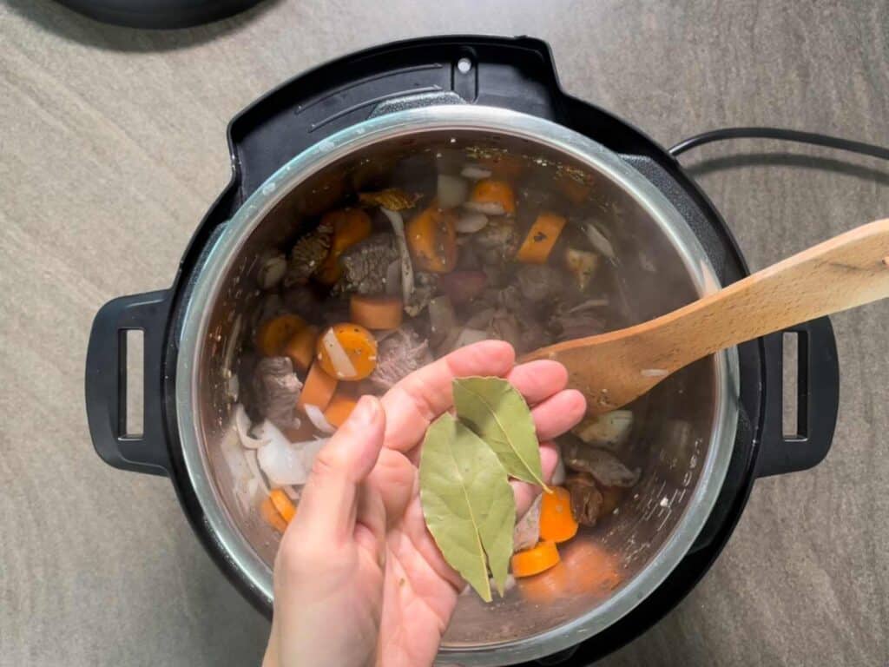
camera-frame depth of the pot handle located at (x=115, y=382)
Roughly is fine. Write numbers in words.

Forty-one centimetres

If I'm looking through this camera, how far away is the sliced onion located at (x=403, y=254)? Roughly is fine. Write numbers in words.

Forty-eight centimetres

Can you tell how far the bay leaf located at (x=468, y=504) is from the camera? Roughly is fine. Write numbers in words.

Forty-one centimetres

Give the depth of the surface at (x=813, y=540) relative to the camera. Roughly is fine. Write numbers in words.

Fifty-one centimetres

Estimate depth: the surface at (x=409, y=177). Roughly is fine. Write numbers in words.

Forty-five centimetres

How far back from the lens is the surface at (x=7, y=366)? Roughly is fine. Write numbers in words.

Fifty-one centimetres

